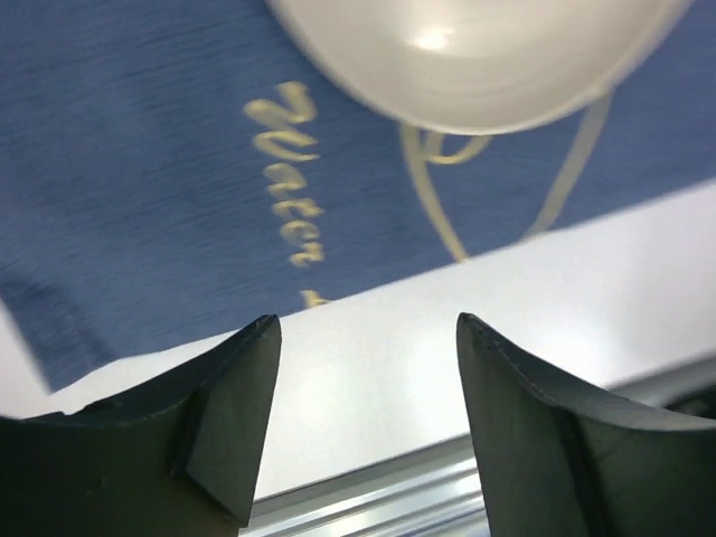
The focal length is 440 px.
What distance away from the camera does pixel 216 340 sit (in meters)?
0.238

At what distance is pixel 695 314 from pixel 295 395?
303mm

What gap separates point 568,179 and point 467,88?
0.285ft

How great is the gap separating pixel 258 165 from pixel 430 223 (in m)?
0.092

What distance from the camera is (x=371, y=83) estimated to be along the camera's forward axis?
0.578 feet

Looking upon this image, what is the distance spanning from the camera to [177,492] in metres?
0.072

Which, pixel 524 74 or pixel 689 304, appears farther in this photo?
pixel 689 304

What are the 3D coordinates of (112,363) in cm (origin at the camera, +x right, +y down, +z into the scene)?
(-13.3, 5.0, 22.9)

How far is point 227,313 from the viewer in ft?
0.743

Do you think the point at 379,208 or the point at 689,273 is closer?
the point at 379,208

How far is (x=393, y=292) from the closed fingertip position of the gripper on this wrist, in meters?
0.105

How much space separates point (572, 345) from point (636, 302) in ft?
0.176

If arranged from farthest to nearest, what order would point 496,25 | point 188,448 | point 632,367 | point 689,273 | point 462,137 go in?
point 632,367
point 689,273
point 462,137
point 496,25
point 188,448

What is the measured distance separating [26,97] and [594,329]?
0.344m

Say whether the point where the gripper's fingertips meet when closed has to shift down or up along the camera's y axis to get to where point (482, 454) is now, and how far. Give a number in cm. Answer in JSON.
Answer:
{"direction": "down", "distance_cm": 3.0}

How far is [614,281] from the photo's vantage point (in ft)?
0.957

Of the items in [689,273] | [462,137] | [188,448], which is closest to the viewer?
[188,448]

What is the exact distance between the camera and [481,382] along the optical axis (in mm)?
116

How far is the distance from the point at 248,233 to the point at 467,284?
0.131m

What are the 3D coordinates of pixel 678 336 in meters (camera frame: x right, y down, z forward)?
(0.244, 0.052, 0.334)

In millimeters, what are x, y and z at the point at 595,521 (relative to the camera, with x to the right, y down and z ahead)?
(34, 37, 63)

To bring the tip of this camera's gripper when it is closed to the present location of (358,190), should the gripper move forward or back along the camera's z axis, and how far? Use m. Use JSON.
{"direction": "forward", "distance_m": 0.068}

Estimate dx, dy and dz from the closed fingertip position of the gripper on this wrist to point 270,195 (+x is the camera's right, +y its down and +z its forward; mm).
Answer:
(-45, -54, 58)

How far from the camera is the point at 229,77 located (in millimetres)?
181

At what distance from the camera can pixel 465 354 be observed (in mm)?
136

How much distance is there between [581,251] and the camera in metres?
0.273

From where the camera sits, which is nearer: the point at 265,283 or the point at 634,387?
the point at 265,283
